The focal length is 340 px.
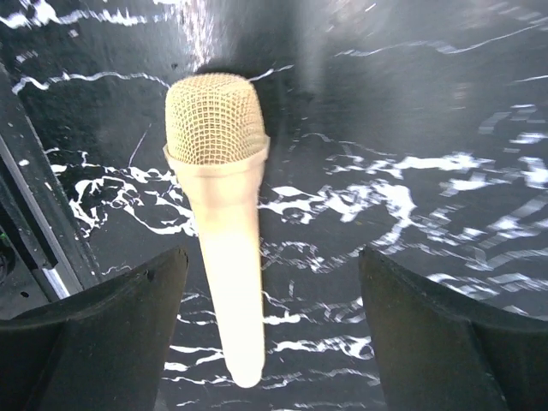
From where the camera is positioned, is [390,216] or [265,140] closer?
[265,140]

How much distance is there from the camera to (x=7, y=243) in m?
0.227

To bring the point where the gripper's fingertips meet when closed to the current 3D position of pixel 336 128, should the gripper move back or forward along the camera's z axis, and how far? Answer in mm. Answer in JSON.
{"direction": "forward", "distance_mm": 33}

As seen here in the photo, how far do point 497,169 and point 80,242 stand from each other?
0.271 m

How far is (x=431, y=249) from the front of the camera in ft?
0.732

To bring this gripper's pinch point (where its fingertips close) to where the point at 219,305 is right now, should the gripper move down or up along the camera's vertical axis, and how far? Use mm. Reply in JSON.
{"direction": "down", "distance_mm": 43}

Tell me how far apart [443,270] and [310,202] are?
4.29 inches

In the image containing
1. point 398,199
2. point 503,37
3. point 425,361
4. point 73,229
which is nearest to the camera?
point 425,361

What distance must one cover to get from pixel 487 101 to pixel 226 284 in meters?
0.174

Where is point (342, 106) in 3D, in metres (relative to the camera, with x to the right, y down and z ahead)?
(0.035, -0.054, 0.176)

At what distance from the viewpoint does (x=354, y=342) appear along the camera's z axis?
0.276 m

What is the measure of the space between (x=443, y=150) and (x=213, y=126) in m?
0.128

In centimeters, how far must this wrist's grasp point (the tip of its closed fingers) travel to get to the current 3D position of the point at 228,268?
5.1

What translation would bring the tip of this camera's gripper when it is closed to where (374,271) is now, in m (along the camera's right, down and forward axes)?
(0.038, 0.003, -0.025)

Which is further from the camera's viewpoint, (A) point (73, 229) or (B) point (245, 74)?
(A) point (73, 229)

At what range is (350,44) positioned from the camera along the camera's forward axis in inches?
6.29

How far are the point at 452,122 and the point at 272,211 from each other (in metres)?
0.112

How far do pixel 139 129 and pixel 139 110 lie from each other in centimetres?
1.1

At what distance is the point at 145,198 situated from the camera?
211 mm

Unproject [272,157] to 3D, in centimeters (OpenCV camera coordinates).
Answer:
(-0.1, -2.9, 19.3)

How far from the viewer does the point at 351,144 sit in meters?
0.186

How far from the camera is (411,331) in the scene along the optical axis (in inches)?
3.58

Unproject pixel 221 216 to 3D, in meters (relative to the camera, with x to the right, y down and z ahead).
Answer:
(-0.026, 0.004, 0.168)

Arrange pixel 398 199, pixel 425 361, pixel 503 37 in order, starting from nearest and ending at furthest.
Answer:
pixel 425 361
pixel 503 37
pixel 398 199

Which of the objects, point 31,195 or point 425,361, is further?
point 31,195

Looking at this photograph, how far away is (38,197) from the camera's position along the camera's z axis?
0.706 feet

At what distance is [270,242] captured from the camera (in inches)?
8.87
